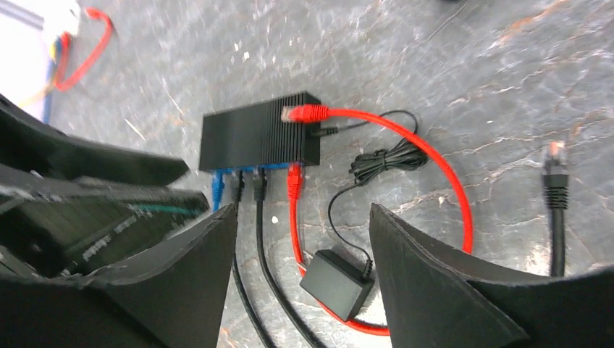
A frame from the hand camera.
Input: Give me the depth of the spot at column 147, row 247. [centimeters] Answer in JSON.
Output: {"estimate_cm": 17.7}
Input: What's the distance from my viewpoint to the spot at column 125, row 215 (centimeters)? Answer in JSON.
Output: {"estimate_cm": 16.4}
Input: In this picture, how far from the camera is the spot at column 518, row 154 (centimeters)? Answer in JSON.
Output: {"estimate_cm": 21.7}
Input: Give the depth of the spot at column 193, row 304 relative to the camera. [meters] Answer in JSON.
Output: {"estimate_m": 0.092}
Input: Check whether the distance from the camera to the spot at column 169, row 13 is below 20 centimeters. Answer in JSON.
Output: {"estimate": false}
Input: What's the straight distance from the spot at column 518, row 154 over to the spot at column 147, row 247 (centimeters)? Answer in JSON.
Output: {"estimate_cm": 24.9}
